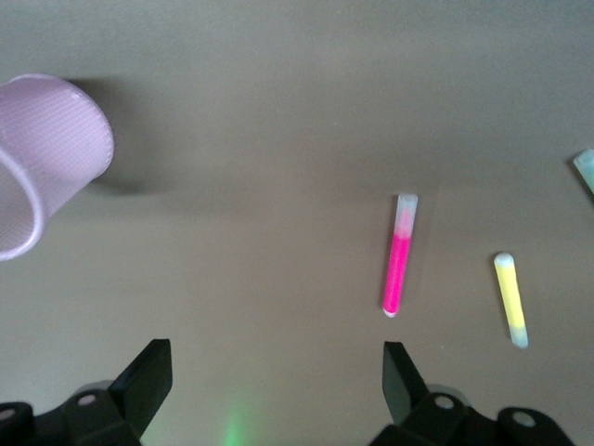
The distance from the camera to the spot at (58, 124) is 220mm.
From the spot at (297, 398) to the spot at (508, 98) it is 401mm.
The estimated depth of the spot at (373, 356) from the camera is 411mm.
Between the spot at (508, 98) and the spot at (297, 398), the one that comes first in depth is the spot at (508, 98).
